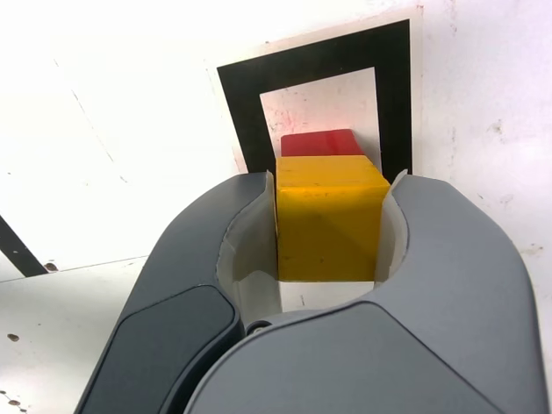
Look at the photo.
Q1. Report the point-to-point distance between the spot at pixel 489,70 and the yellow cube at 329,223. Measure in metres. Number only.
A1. 0.139

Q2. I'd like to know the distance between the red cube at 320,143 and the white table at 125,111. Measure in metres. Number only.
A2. 0.108

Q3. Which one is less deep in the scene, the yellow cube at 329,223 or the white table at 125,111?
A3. yellow cube

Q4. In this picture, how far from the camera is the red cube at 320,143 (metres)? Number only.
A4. 0.180

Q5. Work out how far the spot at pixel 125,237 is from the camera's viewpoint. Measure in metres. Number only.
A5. 0.234

